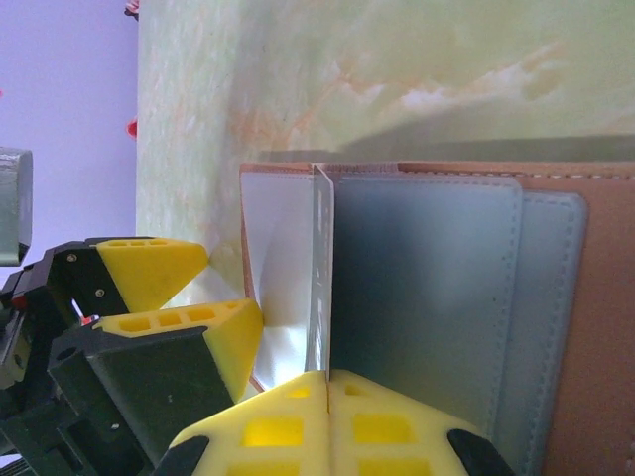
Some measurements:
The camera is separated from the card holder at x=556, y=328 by 3 in.
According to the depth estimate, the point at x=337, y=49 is 5 in from the camera.
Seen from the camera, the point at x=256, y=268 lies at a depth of 7 in.
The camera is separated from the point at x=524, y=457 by 3 in.
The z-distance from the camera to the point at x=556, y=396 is 3 in.
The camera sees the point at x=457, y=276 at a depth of 3 in.
